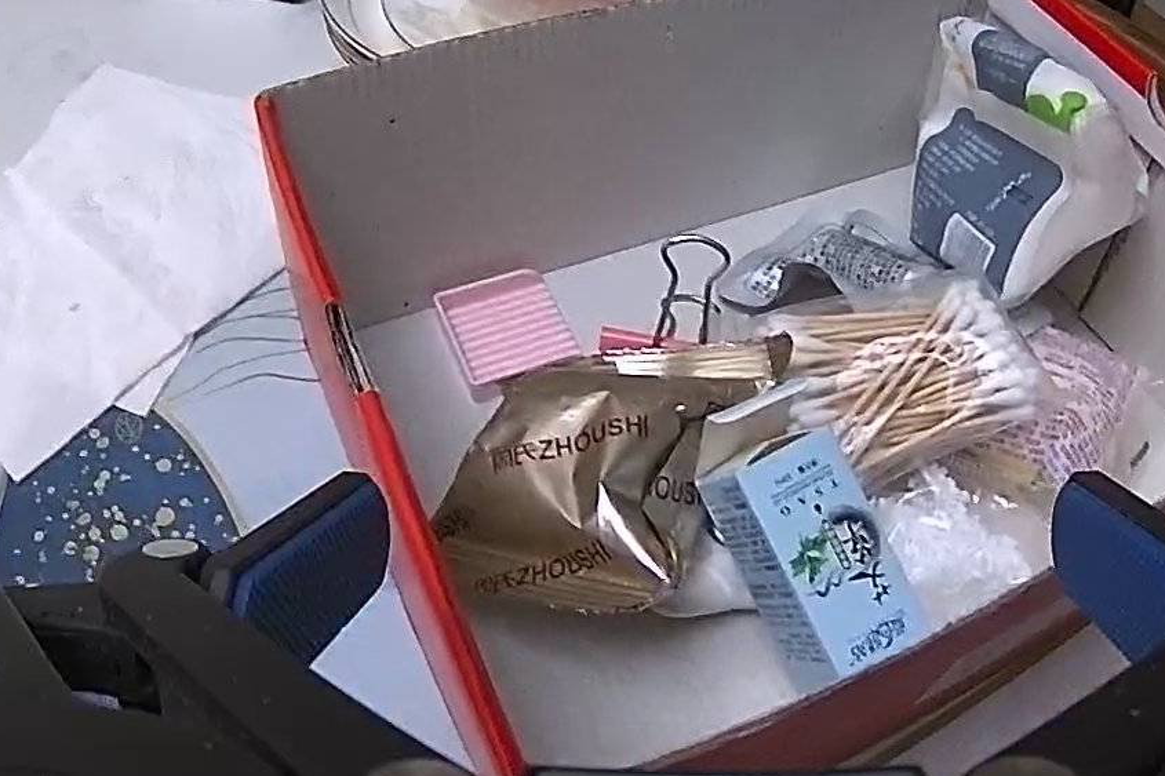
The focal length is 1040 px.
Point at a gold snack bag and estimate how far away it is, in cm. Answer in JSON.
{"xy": [563, 496], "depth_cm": 25.9}
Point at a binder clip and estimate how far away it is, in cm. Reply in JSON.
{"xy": [687, 283], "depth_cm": 38.4}
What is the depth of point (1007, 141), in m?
0.332
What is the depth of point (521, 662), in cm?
27.0
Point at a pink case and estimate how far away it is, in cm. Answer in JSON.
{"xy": [501, 324], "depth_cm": 35.6}
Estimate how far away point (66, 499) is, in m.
0.282
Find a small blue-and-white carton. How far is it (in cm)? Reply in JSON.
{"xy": [825, 558], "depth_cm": 24.6}
